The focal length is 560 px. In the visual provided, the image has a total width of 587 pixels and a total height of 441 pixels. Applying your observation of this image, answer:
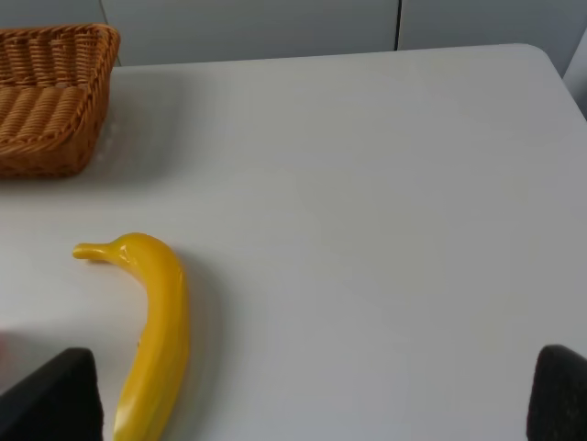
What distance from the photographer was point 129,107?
1.947ft

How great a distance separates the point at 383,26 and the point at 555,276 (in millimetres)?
398

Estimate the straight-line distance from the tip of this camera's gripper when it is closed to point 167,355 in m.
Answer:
0.26

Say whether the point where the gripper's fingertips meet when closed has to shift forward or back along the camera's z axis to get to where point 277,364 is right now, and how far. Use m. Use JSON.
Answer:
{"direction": "forward", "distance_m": 0.275}

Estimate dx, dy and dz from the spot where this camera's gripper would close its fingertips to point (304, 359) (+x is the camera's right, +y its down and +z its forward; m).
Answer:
(0.004, 0.068, 0.276)

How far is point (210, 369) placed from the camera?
0.39 m

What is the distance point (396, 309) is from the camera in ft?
1.38

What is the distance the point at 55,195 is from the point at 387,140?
1.034 ft

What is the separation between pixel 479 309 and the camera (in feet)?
1.38

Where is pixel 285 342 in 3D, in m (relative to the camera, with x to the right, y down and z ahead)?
(-0.007, 0.088, 0.406)

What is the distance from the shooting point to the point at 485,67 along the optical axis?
0.62m

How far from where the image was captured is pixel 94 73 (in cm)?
52.8

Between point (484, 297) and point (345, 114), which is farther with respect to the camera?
point (345, 114)

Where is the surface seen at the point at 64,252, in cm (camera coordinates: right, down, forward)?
(-19.2, 2.6, 46.8)

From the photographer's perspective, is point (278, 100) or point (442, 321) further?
point (278, 100)

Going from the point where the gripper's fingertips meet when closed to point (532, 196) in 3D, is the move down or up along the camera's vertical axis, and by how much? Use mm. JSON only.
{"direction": "up", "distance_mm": 52}

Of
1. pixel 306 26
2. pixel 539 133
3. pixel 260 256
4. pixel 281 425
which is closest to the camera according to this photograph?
pixel 281 425

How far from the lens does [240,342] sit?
408 millimetres

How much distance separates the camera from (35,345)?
0.41 metres

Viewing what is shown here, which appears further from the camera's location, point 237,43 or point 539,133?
point 237,43

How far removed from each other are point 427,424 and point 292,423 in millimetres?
88

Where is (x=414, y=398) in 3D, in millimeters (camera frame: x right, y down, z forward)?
(79, 118, 376)

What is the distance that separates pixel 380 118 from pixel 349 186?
0.337 ft

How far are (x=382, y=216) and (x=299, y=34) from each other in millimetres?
333

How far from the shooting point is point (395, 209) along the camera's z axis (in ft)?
1.60

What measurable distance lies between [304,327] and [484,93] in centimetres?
33.8

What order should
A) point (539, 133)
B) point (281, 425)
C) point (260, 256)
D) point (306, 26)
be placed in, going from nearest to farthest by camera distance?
point (281, 425) < point (260, 256) < point (539, 133) < point (306, 26)
